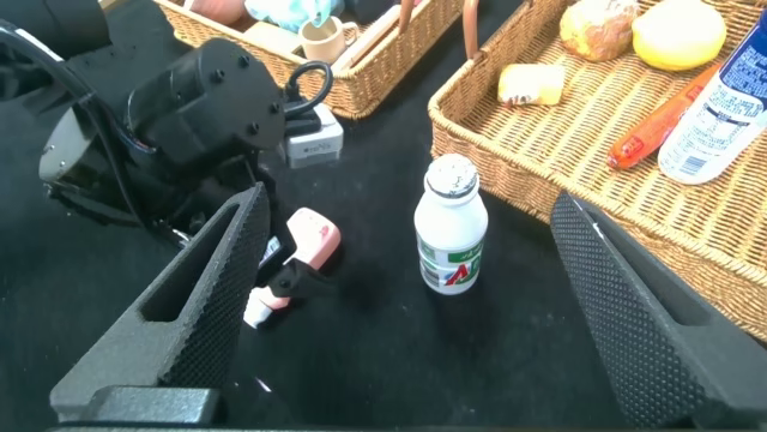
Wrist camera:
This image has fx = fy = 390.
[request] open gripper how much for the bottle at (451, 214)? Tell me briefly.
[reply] roughly 49 mm
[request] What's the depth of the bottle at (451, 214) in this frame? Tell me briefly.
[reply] Close to 247 mm.
